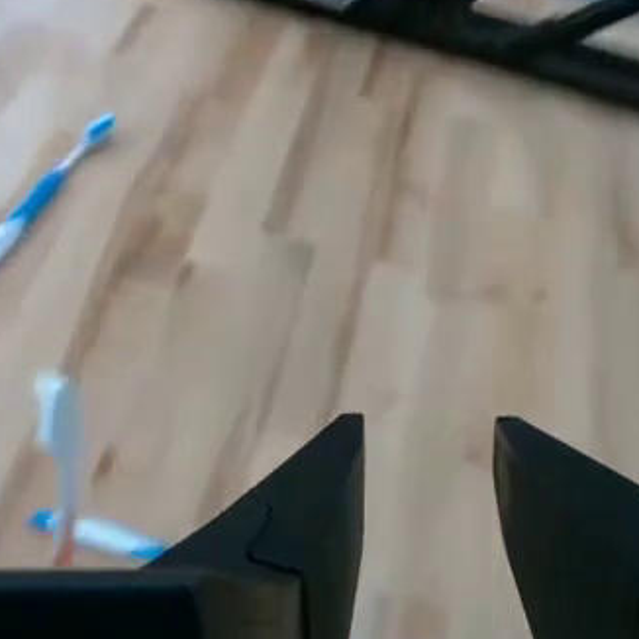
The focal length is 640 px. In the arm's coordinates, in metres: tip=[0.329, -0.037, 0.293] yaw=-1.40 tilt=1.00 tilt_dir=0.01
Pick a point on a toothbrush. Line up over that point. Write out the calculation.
Toothbrush: at (6, 234)
Going straight down, the gripper lands: below the image
Offset right in the image ~ -0.202 m
Offset up in the image ~ 0.256 m
Image right, in the arm's axes = (cos(yaw), sin(yaw)) = (cos(-1.40), sin(-1.40)) = (0.170, -0.985)
Image up, in the arm's axes = (-sin(yaw), cos(yaw)) = (0.985, 0.170)
Move = offset right * image right + offset up * image up = -0.202 * (0.170, -0.985) + 0.256 * (0.985, 0.170) = (0.218, 0.242) m
Goal = tip + move = (0.329, -0.037) + (0.218, 0.242) = (0.547, 0.205) m
Length of the move = sqrt(0.218**2 + 0.242**2) = 0.326 m
Lined up before the move (within 0.02 m)? 0.326 >= 0.02, so no
